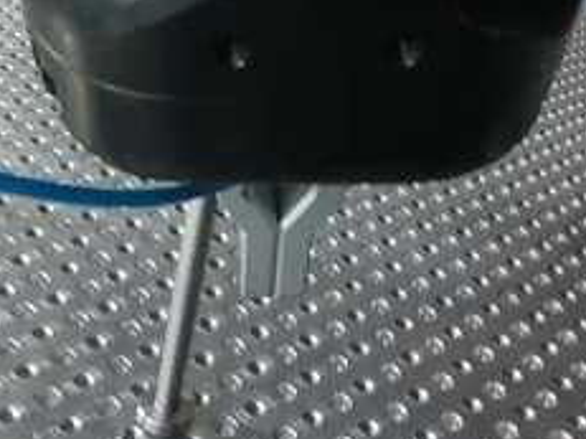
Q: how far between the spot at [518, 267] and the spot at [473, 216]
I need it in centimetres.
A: 4.3 cm.
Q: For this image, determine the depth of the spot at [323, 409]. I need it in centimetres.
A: 27.3 cm.
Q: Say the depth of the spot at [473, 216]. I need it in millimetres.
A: 412 mm.
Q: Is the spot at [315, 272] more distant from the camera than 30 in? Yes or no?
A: No.
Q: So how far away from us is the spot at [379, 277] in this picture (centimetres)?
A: 35.2 cm.
